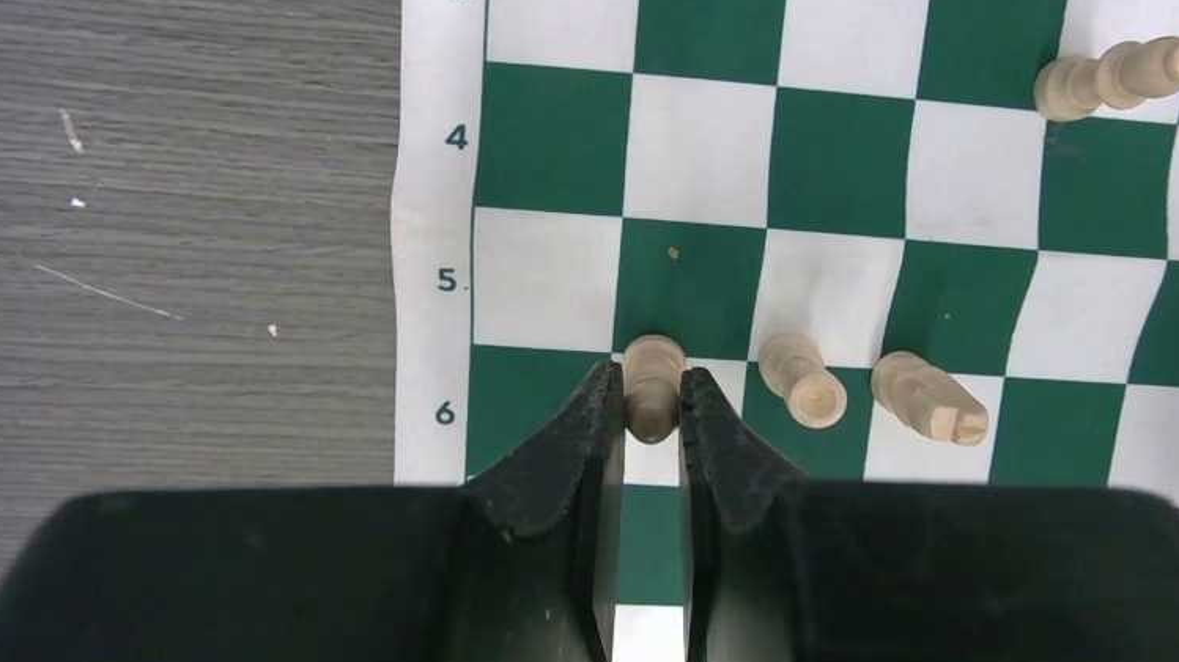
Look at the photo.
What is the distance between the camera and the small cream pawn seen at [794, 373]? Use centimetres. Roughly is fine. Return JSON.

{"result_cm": 16}

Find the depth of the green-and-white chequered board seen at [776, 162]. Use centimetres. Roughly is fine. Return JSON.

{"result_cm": 18}

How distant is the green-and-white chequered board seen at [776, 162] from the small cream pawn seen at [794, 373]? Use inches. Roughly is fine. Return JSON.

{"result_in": 2}

